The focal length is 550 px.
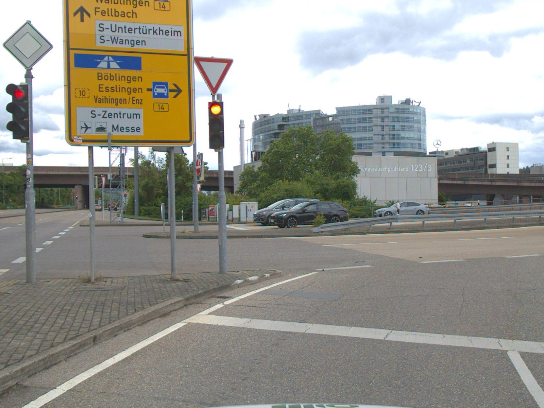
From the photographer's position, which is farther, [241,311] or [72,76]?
[72,76]

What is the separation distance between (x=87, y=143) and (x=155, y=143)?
1170 millimetres

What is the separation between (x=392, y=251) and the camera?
665 inches

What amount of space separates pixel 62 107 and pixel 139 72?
1.47 metres

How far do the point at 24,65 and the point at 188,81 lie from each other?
2807 millimetres

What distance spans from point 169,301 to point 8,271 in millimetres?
6693

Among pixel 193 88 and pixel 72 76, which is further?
pixel 193 88

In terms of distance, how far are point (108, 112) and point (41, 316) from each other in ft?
14.0

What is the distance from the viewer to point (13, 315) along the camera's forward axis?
663 cm

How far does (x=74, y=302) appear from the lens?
7696 mm

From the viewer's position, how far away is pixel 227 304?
26.7ft

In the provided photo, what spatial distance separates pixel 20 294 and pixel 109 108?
341 cm

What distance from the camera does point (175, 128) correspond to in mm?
10193

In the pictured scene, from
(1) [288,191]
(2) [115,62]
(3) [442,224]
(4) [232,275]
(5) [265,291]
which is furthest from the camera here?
(1) [288,191]

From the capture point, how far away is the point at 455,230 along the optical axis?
89.3 ft

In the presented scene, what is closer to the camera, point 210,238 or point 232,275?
point 232,275

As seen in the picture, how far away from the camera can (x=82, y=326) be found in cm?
616

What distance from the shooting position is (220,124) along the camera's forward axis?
1091 centimetres

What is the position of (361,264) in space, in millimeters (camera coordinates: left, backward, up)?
(-2227, -13651, -1436)

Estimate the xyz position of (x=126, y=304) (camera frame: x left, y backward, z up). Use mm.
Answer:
(1980, -7566, -1311)

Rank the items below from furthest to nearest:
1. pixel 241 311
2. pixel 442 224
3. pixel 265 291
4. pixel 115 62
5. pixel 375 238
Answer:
pixel 442 224 > pixel 375 238 > pixel 115 62 > pixel 265 291 > pixel 241 311

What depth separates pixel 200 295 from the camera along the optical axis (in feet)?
27.3

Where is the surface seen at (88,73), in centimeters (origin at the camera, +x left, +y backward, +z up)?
(326, -986, 222)
